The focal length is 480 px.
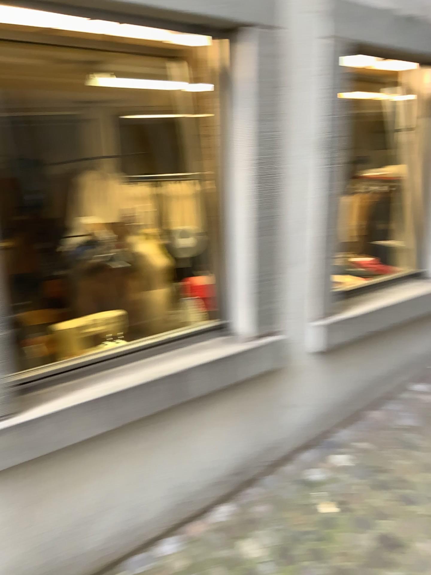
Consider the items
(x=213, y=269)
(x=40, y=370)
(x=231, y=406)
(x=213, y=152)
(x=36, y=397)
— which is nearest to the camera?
(x=36, y=397)

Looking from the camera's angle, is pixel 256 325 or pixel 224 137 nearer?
pixel 224 137

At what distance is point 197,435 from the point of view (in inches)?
76.5

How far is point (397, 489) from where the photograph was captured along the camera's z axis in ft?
6.45

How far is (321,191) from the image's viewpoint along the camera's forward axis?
218 centimetres

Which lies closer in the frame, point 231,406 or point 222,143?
point 222,143

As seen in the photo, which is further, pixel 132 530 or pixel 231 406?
pixel 231 406

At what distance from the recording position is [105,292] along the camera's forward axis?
11.9 feet

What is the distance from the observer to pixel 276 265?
2.06 metres

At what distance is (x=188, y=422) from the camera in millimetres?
1898

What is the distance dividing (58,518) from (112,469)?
0.23 m

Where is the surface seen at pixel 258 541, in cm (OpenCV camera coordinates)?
(16, 96, 177)

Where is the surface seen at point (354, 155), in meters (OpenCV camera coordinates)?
(0.85, -0.76, 2.89)

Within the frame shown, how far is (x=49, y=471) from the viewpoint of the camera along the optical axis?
5.08ft

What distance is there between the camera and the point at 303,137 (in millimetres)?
1990

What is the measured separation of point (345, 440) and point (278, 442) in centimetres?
33

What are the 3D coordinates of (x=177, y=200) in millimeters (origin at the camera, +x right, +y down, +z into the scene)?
(-157, -343, 2027)

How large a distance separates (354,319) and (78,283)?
6.92ft

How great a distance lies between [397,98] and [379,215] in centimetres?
67

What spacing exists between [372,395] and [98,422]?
5.41ft

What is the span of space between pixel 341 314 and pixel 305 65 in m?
1.16

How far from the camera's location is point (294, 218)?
2.06 meters

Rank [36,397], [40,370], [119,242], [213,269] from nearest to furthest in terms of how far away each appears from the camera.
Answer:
[36,397]
[40,370]
[213,269]
[119,242]
